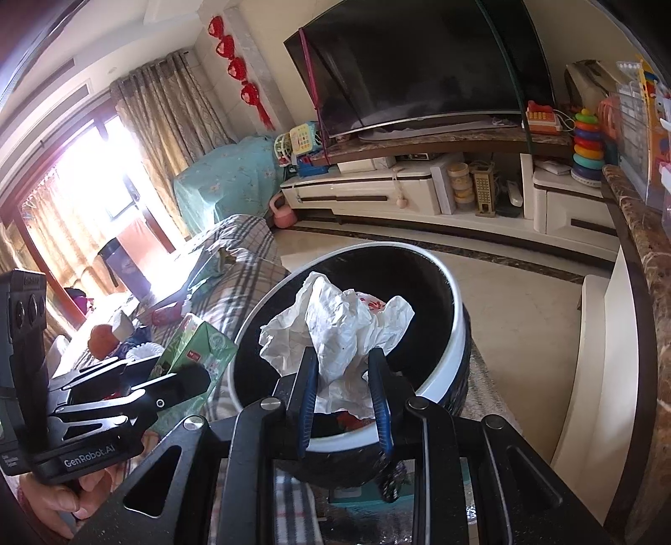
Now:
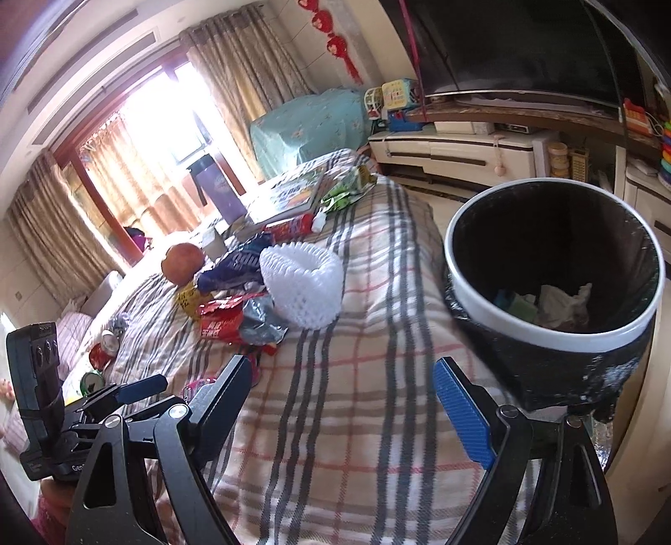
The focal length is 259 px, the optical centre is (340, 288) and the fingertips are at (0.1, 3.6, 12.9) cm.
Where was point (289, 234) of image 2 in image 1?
[166, 320]
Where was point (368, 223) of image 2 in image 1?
[212, 312]
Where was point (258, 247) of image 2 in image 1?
[137, 340]
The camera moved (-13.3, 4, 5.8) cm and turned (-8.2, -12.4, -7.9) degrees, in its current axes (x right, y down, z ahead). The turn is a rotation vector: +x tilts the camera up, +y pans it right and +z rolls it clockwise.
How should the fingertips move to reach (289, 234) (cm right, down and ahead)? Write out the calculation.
In image 1: (166, 320)
Lens distortion: too large to triangulate
Depth ~ 35.7 cm
Right of the camera ~ -7.2 cm
Down from the camera ~ -7.7 cm
From the fingertips = (right, down, depth) - fingertips = (-7.2, -7.7, 35.7) - (0.1, 3.6, 12.9) = (-7.3, -11.3, 22.8) cm
Is that point where the fingertips would close? no
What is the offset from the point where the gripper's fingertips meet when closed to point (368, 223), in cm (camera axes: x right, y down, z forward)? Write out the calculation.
In image 1: (212, 312)
Lens distortion: too large to triangulate
Depth ~ 29.2 cm
Right of the camera ~ 3.3 cm
Down from the camera ~ -7.5 cm
From the fingertips = (right, down, depth) - fingertips = (3.3, -7.5, 29.2) - (0.1, 3.6, 12.9) = (3.2, -11.1, 16.3) cm
Is that point where the fingertips would close? no
